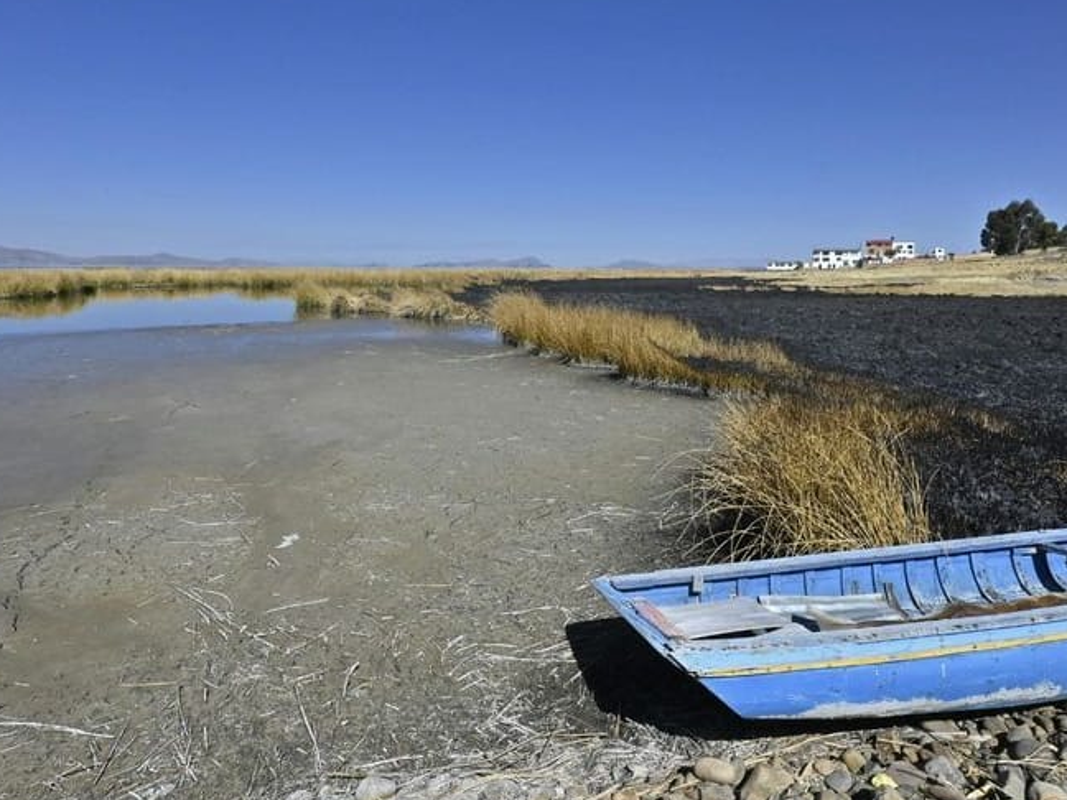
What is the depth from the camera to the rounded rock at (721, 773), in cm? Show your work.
Edges: (692, 766), (743, 775)
Real size across the view ≈ 22.5 cm
Size in pixels = √((743 - 692)² + (775 - 766)²) = 52 px
Focal length ≈ 780 px
Distance = focal length × real size / size in pixels = 780 × 22.5 / 52 = 337.5 cm
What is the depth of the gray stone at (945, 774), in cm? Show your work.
Edges: (927, 759), (966, 785)
Real size across the view ≈ 20.2 cm
Size in pixels = √((966 - 927)² + (785 - 759)²) = 47 px
Distance = focal length × real size / size in pixels = 780 × 20.2 / 47 = 335.2 cm
